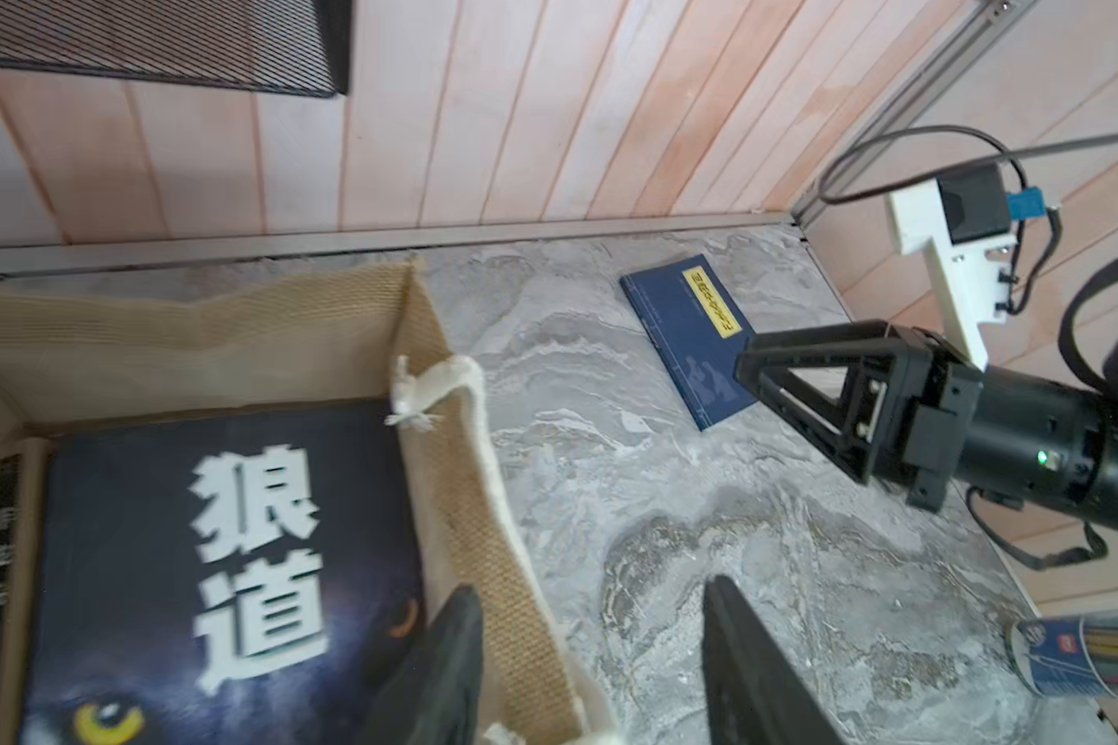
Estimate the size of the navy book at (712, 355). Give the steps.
True size ≈ 17.5 cm
Opposite edges: (663, 266), (742, 409)
Size in the image = √((742 − 663)² + (409 − 266)²) = 163 px
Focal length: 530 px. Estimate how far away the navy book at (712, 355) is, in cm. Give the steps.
Distance = focal length × true size / size in the image = 530 × 17.5 / 163 = 56.9 cm
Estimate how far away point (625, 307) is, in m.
0.59
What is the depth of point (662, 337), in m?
0.57
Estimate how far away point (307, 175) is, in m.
0.46
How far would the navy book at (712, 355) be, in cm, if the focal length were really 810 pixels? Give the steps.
Distance = focal length × true size / size in the image = 810 × 17.5 / 163 = 87.0 cm
